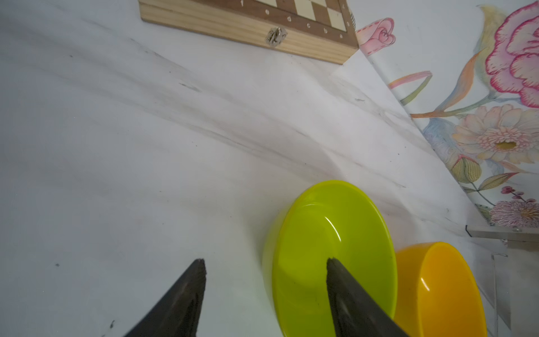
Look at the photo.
Q1. The orange-yellow bowl at pixel (438, 297): offset from the fingertips, in the hand frame?
A1. 0.187m to the right, 0.124m down and 0.058m forward in the hand's frame.

Q2. Identify whether the lime green bowl at pixel (332, 223) is left or right of the gripper in the image.
A2. Pretty sure it's right.

Q3. Tell me whether the jaws would still fall short of the lime green bowl at pixel (332, 223) once pushed 0.04m along their axis. Yes or no?
A3. yes

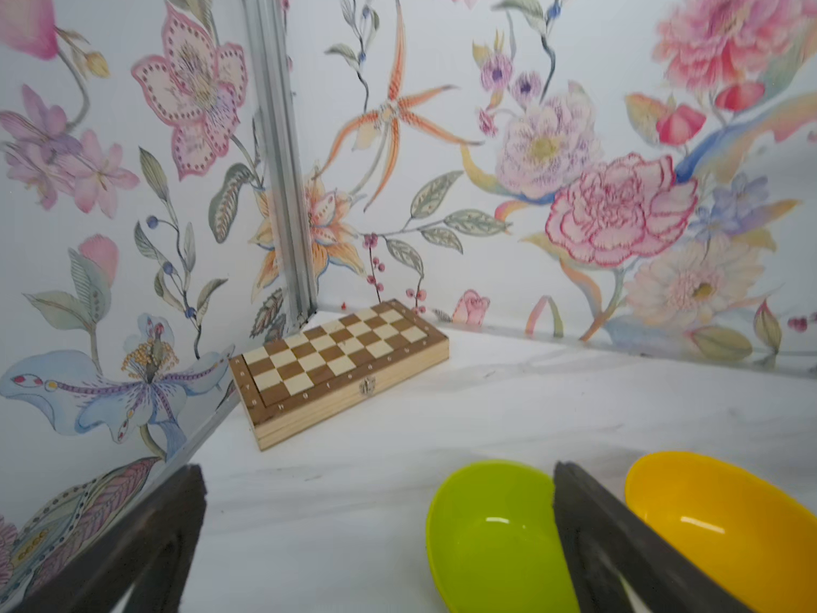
Q4. The bowl at pixel (497, 562): offset from the fingertips, in the hand frame?
A4. 0.082m to the right, 0.183m down and 0.078m forward in the hand's frame.

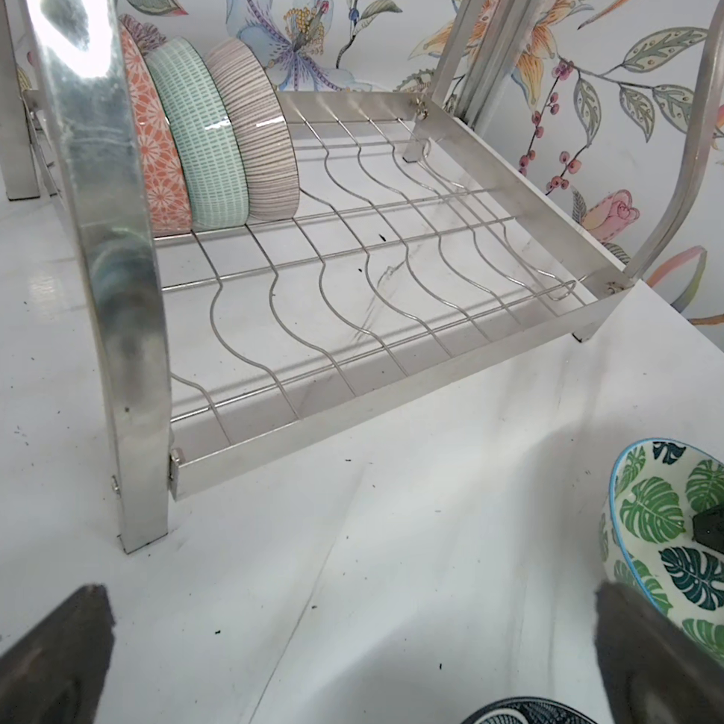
Q5. The coral-pink patterned bowl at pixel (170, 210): offset from the fingertips, in the hand frame?
A5. 0.104m to the left, 0.015m up and 0.231m forward in the hand's frame.

